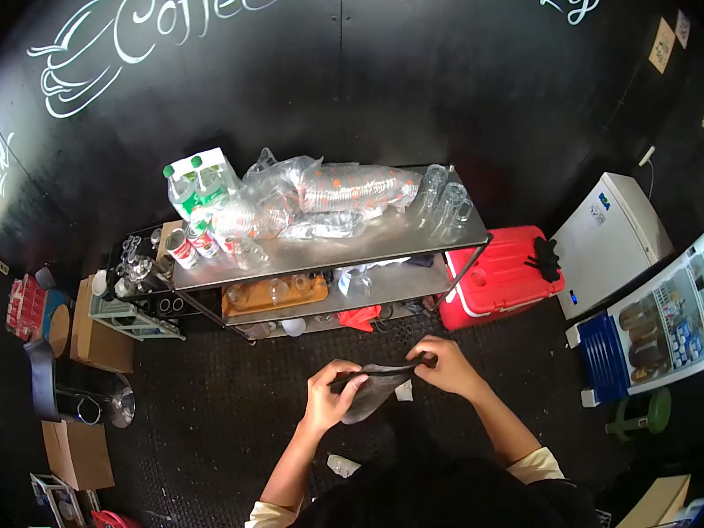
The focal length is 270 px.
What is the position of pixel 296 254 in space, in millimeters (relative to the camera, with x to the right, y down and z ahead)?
(-159, -27, 765)

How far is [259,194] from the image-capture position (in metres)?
0.751

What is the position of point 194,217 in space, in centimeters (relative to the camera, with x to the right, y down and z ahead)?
(-40.1, -12.2, 60.1)

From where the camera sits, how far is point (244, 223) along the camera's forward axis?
0.618 m

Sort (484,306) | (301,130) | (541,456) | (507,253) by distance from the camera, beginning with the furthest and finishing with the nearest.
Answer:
(507,253) → (484,306) → (301,130) → (541,456)

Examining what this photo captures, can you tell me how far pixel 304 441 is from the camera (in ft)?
1.093

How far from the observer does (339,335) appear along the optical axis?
134.9 cm

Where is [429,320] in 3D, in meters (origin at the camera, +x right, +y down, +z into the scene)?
(0.413, 0.303, 1.384)

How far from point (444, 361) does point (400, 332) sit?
1.042m

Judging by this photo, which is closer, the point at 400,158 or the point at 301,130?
the point at 301,130

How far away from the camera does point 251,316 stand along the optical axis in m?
1.052

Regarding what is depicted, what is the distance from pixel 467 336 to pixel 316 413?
4.062 feet

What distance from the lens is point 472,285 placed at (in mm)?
1066

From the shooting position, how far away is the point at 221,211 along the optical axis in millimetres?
596

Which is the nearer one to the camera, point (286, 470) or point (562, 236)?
point (286, 470)

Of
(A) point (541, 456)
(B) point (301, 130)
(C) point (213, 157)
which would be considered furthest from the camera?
(B) point (301, 130)

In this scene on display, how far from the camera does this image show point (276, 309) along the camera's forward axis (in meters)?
1.063

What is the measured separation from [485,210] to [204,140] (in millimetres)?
1089

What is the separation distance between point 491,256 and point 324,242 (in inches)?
31.74

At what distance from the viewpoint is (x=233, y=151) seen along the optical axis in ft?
2.341

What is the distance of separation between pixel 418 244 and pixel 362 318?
1.681 feet

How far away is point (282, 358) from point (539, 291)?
4.383ft

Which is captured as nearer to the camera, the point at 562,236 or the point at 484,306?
the point at 484,306
